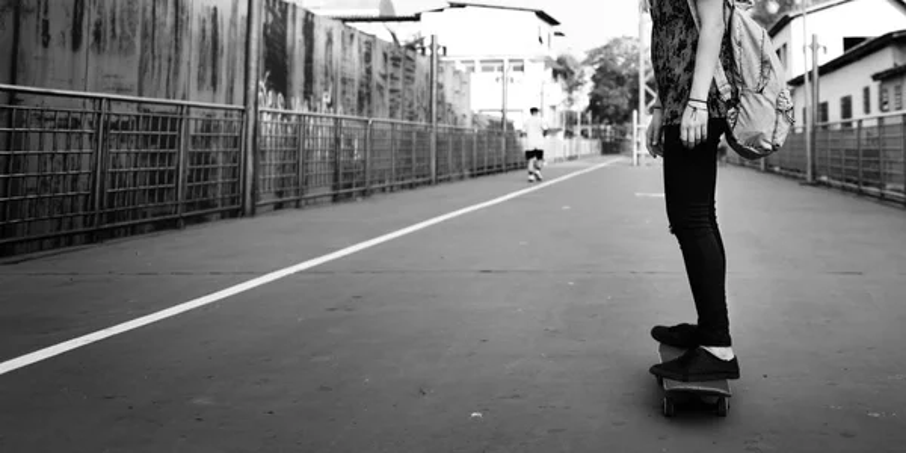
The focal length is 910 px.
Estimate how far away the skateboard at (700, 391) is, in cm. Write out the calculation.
Opposite edges: (656, 380), (729, 380)
True span: about 24.1 cm
Span in the image = 729 - 656 = 73 px
Distance = focal length * true span / span in the image = 910 * 24.1 / 73 = 300.4 cm
